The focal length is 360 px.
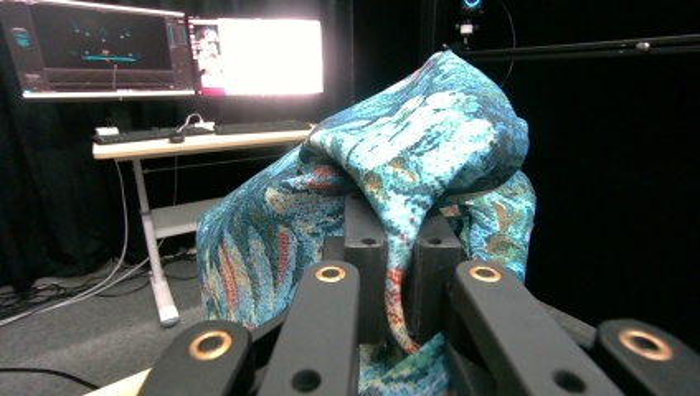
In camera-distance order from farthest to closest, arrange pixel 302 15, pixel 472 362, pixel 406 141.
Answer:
1. pixel 302 15
2. pixel 406 141
3. pixel 472 362

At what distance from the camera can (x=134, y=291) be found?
1.66 metres

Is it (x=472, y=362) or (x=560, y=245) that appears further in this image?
(x=560, y=245)

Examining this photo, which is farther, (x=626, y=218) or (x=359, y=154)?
(x=626, y=218)

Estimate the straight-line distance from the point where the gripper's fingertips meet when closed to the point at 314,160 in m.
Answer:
0.03

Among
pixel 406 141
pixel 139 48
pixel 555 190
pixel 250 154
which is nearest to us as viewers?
pixel 406 141

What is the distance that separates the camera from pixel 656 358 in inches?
2.10

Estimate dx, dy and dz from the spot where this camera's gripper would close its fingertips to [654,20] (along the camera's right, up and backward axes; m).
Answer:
(0.711, 0.431, -0.733)

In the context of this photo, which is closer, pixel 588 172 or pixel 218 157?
pixel 588 172

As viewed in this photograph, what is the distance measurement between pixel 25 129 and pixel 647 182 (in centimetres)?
216.7

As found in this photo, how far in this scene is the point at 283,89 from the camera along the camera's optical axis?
1749 millimetres

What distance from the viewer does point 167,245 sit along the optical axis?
1945 millimetres

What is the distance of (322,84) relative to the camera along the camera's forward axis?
1.80 meters

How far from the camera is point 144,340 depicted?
1.36 meters

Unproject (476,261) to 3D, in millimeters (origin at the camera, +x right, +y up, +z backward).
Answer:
(27, -14, -77)

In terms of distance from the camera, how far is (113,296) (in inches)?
63.85

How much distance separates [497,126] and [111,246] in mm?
2080

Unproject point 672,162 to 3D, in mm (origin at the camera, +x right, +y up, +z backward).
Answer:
(767, 87, -848)

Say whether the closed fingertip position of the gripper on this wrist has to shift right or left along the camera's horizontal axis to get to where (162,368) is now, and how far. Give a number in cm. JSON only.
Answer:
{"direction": "left", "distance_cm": 3.7}

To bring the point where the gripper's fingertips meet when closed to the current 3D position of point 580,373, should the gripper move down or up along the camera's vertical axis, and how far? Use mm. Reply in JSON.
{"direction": "down", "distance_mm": 17}

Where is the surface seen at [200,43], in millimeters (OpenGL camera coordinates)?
(-658, 679, -1560)

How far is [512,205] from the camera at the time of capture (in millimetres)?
114

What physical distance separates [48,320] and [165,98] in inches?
40.84

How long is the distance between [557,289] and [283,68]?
146.0cm

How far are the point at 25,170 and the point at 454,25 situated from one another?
6.054 feet

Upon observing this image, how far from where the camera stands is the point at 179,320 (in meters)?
1.47

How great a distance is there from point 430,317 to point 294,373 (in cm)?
4.3
